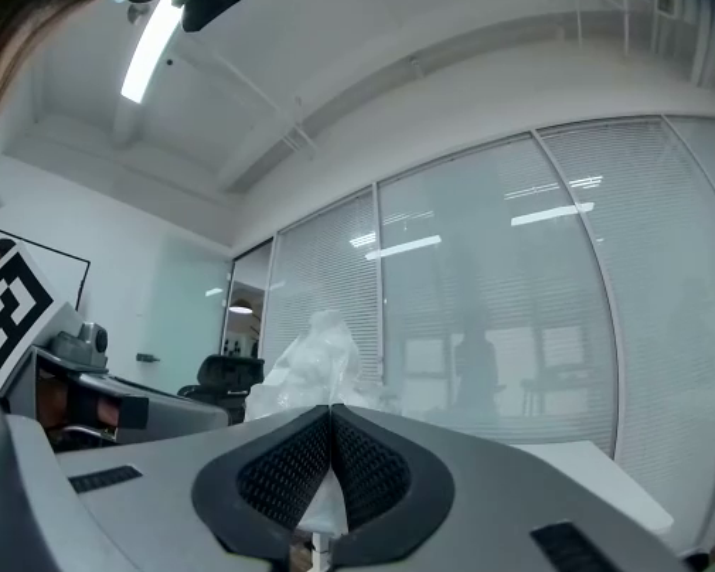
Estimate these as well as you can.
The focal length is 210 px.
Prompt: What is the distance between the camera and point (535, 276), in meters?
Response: 0.791 meters

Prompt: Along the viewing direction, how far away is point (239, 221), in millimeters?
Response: 2448 millimeters

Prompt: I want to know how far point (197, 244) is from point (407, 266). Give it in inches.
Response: 87.6 inches

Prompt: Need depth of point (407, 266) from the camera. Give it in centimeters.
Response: 114.0 centimeters

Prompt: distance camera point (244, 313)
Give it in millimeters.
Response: 2035 millimeters

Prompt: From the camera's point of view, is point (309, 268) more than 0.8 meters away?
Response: yes

